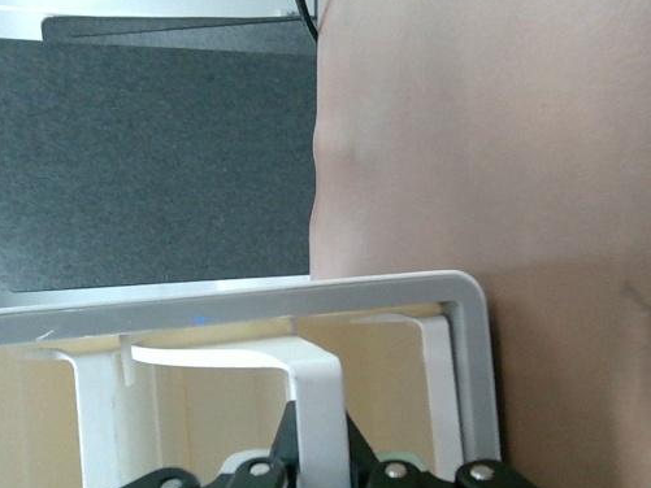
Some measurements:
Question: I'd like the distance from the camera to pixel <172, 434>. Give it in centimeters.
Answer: 19.4 cm.

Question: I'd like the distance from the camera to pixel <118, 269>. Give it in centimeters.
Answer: 264.7 cm.

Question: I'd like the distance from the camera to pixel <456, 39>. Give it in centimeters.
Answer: 23.9 cm.

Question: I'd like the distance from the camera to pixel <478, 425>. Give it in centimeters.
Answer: 20.4 cm.

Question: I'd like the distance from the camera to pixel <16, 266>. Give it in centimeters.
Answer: 250.3 cm.

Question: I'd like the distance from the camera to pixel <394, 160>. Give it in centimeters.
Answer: 33.3 cm.

